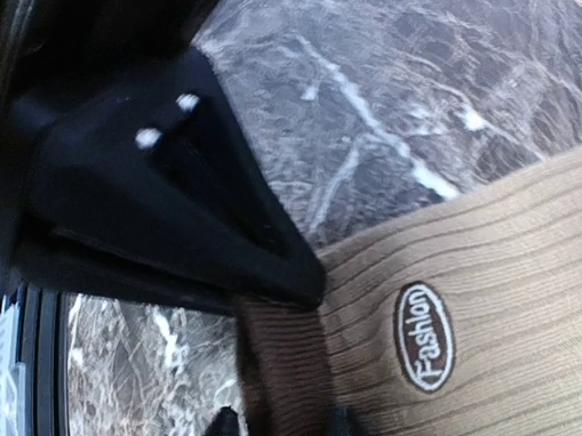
- Were the photo reflected across its vertical midline, where would the tan sock at (485,330) end up, right or left?
= left
- Of the two upright gridlines in a rule-of-thirds overlay, which one, left or right, is closer to the tan sock at (485,330)?
= right
